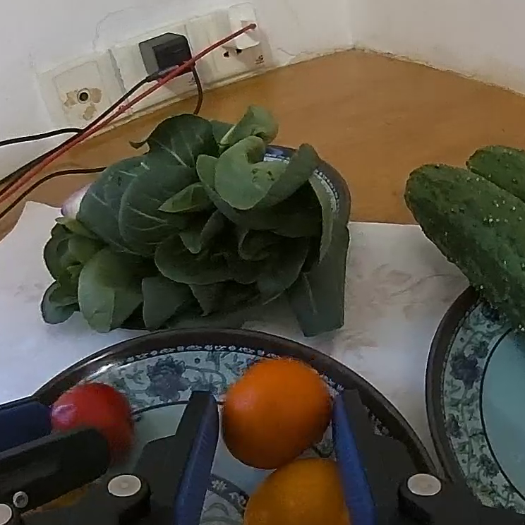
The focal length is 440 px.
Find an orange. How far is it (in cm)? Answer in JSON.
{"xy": [278, 408], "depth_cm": 10.6}
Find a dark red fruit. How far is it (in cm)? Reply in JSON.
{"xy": [94, 405], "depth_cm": 13.9}
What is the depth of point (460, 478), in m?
0.12
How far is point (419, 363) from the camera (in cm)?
16.9
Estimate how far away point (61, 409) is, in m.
0.14
